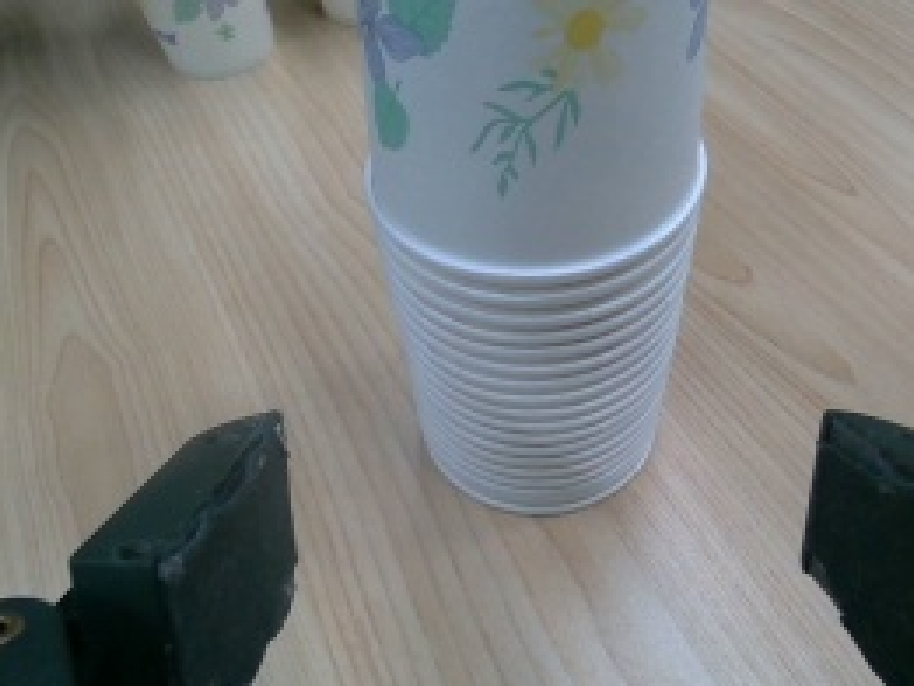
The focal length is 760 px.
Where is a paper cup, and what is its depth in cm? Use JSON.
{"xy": [218, 50], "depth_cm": 35.4}
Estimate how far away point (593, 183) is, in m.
0.132
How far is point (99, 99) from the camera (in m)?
0.359
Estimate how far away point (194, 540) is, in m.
0.071
